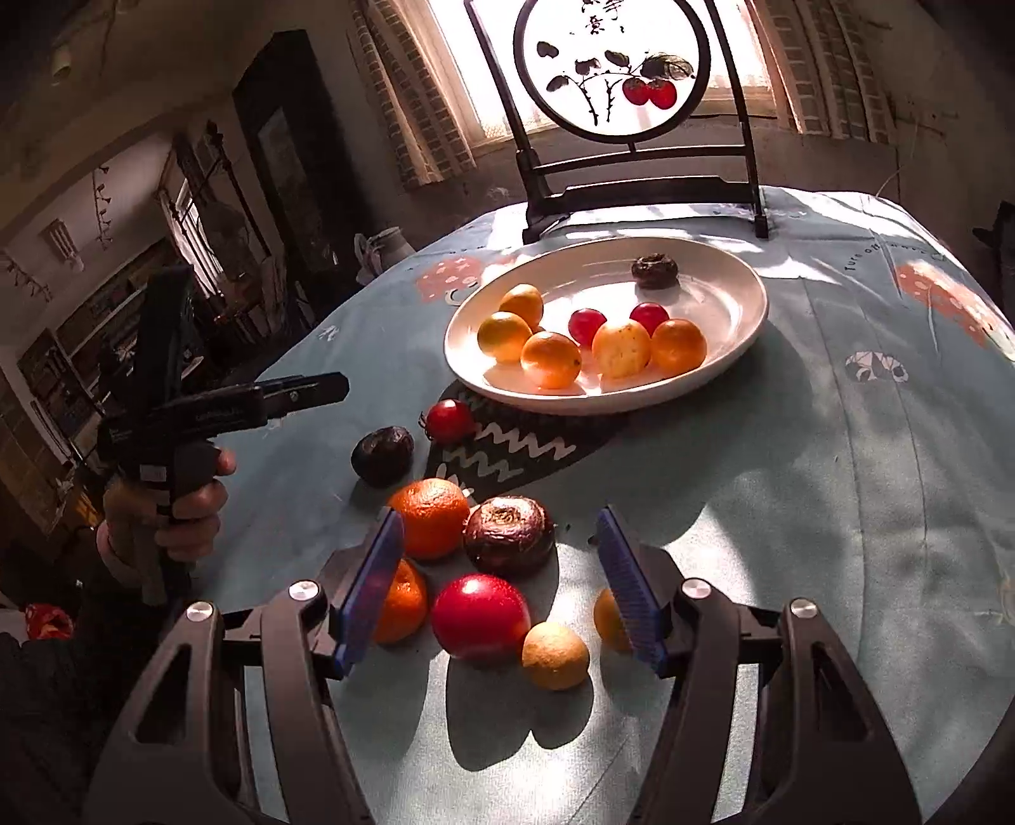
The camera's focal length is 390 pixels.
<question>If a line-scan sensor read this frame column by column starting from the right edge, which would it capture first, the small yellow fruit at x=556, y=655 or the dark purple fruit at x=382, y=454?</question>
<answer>The small yellow fruit.</answer>
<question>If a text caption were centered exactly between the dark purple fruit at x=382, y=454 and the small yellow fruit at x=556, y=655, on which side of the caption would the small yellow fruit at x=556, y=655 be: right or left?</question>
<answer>Right.</answer>
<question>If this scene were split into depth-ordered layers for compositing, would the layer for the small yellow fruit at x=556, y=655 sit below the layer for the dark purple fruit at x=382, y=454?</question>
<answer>No.</answer>
